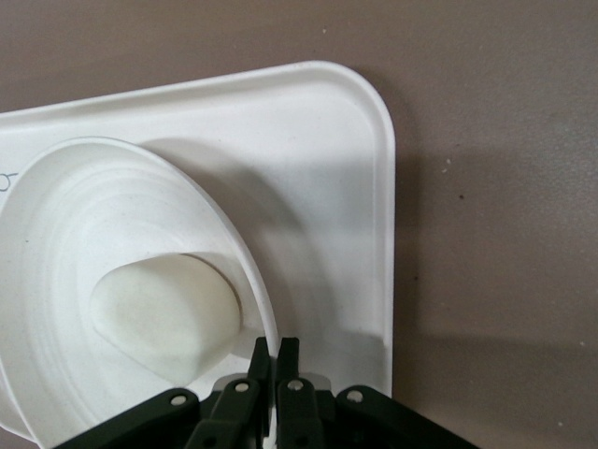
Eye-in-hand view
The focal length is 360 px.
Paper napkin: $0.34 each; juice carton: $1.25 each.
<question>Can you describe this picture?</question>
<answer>A black gripper is at the rim of a white bowl holding a smooth, rounded white item, with a white tray beneath it on a brownish surface.</answer>
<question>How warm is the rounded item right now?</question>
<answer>I can't tell its temperature from a photo.</answer>
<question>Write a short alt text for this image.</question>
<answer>Black gripper at the edge of a white bowl with a pale, rounded item inside.</answer>
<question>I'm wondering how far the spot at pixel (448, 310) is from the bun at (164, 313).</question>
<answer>11.5 cm</answer>
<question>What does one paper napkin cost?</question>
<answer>$0.34 each</answer>
